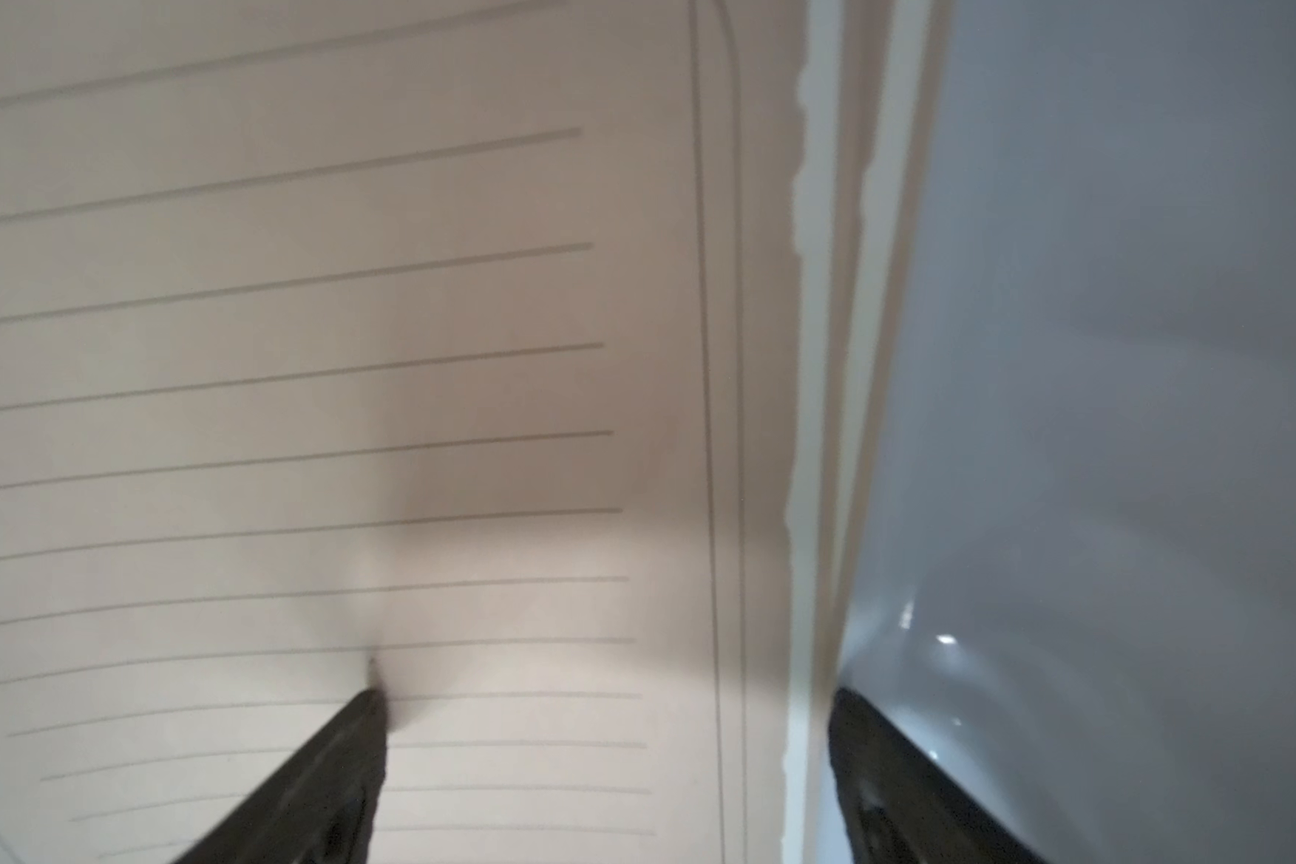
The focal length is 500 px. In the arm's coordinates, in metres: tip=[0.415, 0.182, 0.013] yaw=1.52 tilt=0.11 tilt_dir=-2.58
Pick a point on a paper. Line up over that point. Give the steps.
Paper: pixel (355, 287)
Going straight down, the gripper lands at: (606, 712)
Error right in the image: about -0.034 m
Error up in the image: about 0.073 m
Image right, in the arm's axes = (cos(yaw), sin(yaw)) = (cos(1.52), sin(1.52)) = (0.051, 0.999)
Image up, in the arm's axes = (-sin(yaw), cos(yaw)) = (-0.999, 0.051)
Move = error right * image right + error up * image up = -0.034 * (0.051, 0.999) + 0.073 * (-0.999, 0.051) = (-0.075, -0.030) m
Target = tip + move = (0.415, 0.182) + (-0.075, -0.030) = (0.340, 0.152) m
Distance to move = sqrt((-0.075)^2 + (-0.030)^2) = 0.081 m
Lined up already (within 0.02 m)? 0.081 >= 0.02, so no
